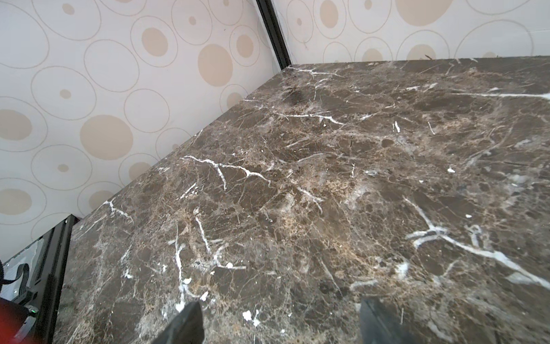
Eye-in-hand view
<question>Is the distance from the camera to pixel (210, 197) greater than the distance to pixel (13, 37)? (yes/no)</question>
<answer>No</answer>
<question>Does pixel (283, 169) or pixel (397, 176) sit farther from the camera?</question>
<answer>Pixel (283, 169)</answer>
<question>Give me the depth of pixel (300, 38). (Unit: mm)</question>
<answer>689 millimetres</answer>
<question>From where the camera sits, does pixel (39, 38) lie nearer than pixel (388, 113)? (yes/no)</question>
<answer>No</answer>
